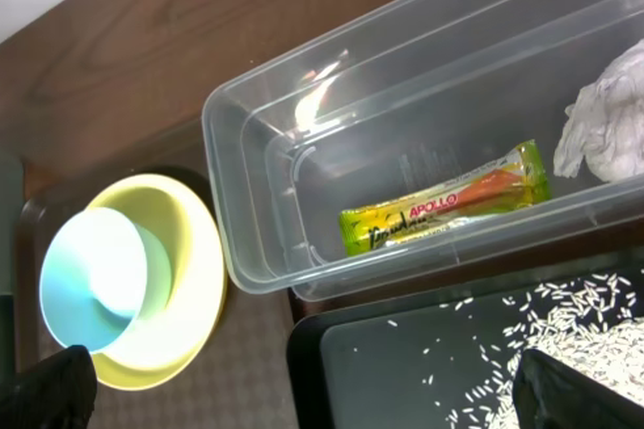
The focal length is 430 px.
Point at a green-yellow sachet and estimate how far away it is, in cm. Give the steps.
Pixel: (447, 210)
Endpoints: (343, 235), (543, 168)
Size in pixels = √((543 − 343)² + (235 − 168)²) = 211 px
Real size ≈ 13.3 cm
Distance from the camera = focal length × real size ÷ size in pixels = 430 × 13.3 ÷ 211 = 27.1 cm
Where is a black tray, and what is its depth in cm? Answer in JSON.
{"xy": [409, 375], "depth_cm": 28.9}
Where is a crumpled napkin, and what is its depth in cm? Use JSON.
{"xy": [631, 106], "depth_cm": 24.6}
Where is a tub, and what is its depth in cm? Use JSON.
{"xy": [264, 165], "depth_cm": 31.5}
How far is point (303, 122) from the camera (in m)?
0.319
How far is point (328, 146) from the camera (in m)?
0.339
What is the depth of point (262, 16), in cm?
39.0
